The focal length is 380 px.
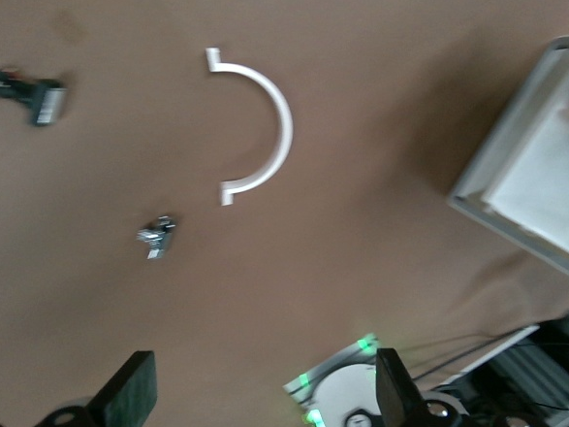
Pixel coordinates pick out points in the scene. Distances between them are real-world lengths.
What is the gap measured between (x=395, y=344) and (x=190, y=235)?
460mm

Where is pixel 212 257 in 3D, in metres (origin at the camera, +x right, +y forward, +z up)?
(-0.105, 0.553, -0.065)

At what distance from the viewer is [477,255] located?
26.84 inches

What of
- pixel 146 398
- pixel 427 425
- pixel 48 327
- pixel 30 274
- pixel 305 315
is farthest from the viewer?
pixel 305 315

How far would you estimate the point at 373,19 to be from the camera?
0.471m

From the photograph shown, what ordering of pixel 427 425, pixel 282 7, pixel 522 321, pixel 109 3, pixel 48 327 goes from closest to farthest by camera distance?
pixel 427 425 → pixel 109 3 → pixel 282 7 → pixel 48 327 → pixel 522 321

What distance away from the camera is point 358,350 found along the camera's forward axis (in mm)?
707

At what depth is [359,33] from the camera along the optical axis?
47.3 centimetres

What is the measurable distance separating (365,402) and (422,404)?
62.9 centimetres

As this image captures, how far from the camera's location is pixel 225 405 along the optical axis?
681 millimetres

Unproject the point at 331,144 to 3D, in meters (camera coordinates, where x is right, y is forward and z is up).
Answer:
(0.066, 0.525, 0.097)

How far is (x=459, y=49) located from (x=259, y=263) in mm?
418

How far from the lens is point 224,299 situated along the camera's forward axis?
588 millimetres

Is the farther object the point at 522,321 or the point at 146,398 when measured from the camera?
the point at 522,321

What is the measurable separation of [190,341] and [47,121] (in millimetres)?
376

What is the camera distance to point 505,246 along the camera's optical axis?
2.259ft

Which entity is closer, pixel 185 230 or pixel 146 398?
pixel 146 398

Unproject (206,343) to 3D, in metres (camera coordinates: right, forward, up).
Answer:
(-0.127, 0.614, -0.212)

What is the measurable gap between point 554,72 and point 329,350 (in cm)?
57.3

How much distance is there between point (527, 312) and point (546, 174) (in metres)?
0.409

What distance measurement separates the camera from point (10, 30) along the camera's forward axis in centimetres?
39.2

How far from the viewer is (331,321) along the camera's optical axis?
2.164 feet

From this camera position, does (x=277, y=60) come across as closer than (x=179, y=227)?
Yes
